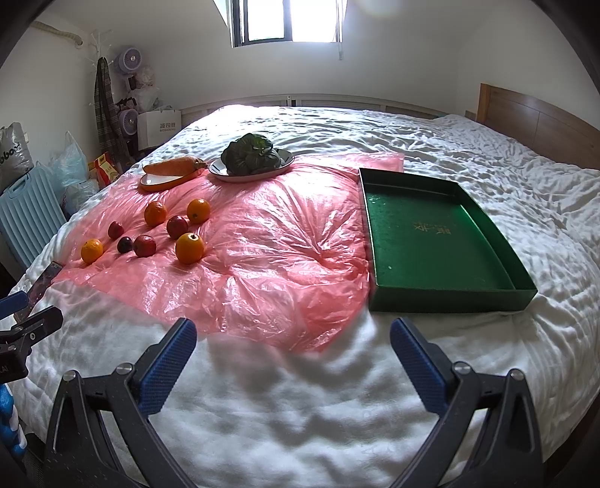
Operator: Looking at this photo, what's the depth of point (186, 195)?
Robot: 40.3 centimetres
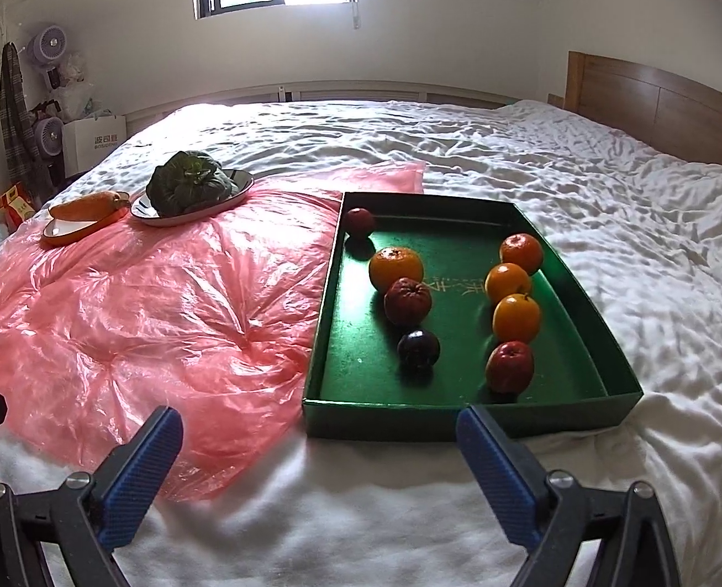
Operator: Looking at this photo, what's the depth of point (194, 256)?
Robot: 30.2 centimetres
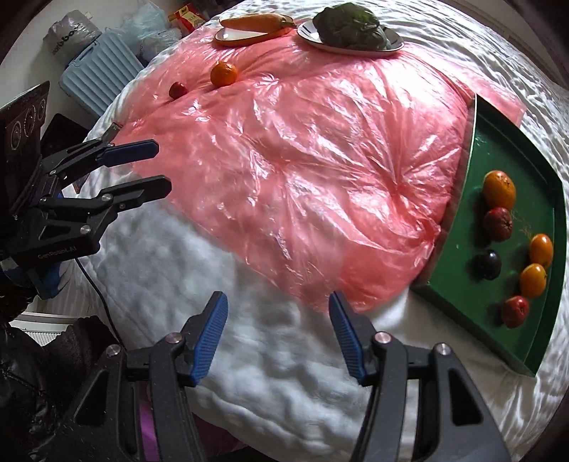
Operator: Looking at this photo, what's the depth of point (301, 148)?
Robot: 19.4 centimetres
